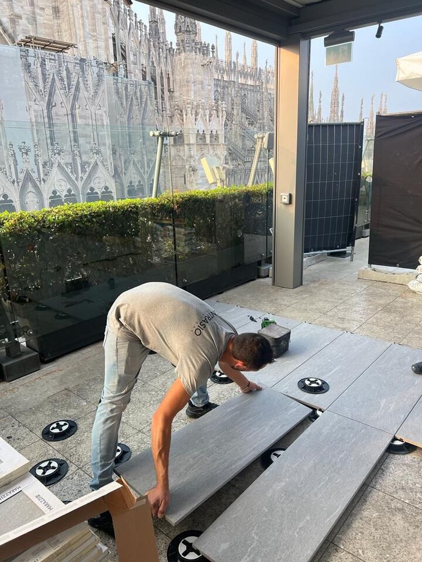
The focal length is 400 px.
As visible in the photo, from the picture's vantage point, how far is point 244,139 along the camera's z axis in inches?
226

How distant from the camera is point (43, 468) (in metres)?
2.39

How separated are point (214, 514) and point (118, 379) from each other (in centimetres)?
86

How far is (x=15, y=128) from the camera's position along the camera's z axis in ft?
11.1

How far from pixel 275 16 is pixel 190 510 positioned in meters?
5.27

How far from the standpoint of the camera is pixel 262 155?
5.95m

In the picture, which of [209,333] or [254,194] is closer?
[209,333]

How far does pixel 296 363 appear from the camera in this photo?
3.49 metres

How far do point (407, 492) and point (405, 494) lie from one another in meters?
0.02

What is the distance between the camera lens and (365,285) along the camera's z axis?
19.2 feet

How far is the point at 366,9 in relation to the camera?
440 centimetres

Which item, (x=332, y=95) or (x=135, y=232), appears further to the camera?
(x=332, y=95)

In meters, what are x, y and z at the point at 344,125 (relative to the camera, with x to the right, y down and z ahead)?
(2.24, -2.60, 6.75)

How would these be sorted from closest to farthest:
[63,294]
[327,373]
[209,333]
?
1. [209,333]
2. [327,373]
3. [63,294]

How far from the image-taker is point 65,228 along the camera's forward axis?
3865mm

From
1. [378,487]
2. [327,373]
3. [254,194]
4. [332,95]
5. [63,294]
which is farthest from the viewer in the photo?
[332,95]

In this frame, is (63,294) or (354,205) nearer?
(63,294)

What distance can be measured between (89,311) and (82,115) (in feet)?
6.32

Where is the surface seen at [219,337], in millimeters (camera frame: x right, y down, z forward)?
(40, 266, 1896)

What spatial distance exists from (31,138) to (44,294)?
140 cm

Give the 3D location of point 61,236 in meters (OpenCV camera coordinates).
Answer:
(-1.43, -0.43, 3.85)

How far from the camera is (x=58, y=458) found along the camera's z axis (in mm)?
2490

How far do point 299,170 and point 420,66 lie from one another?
1.80 meters
